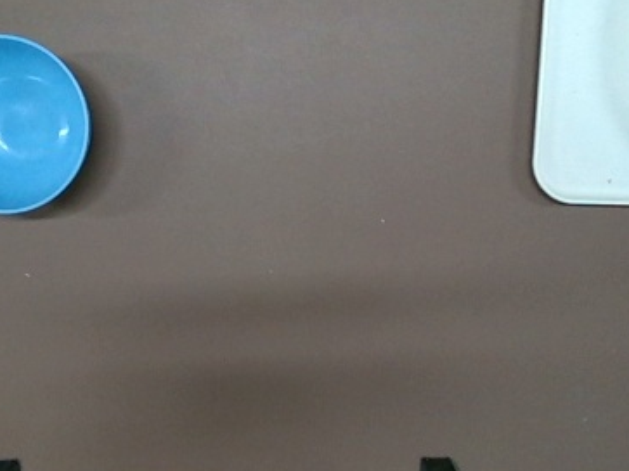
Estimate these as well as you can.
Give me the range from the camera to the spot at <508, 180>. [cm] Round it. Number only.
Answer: 56
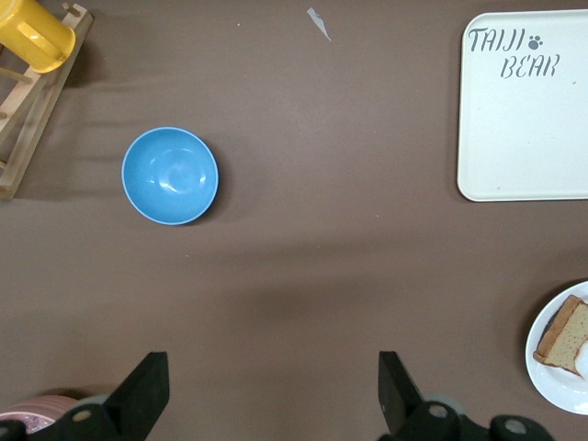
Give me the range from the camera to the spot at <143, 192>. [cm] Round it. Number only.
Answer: 52
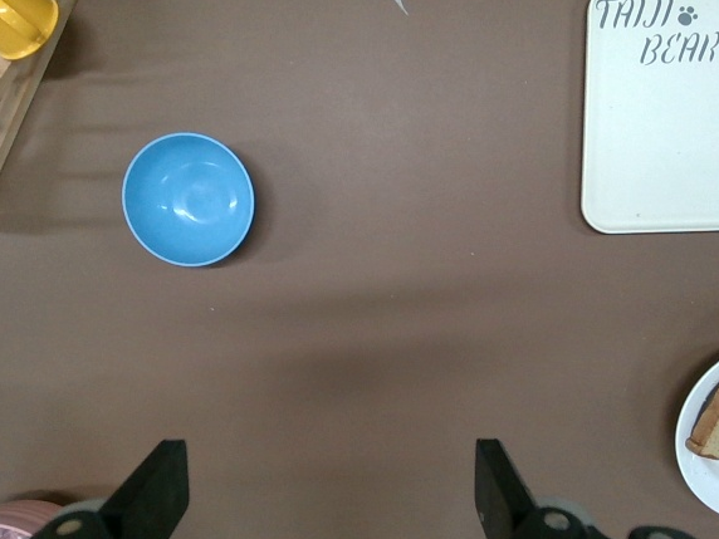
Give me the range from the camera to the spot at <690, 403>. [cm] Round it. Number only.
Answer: 54
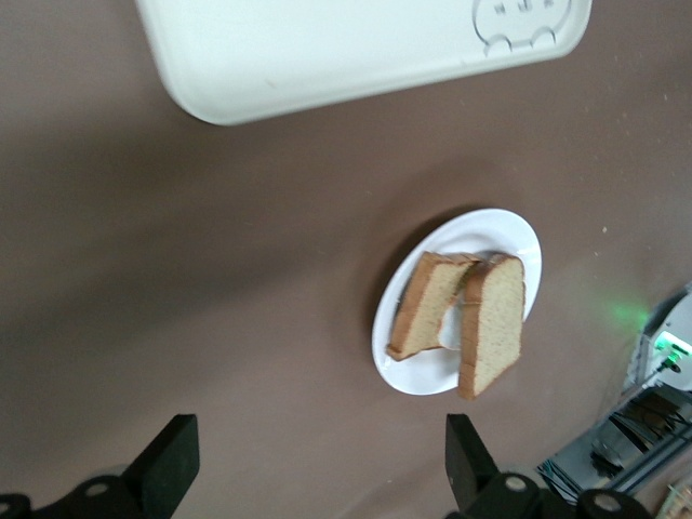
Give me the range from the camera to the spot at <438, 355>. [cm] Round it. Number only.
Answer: 48
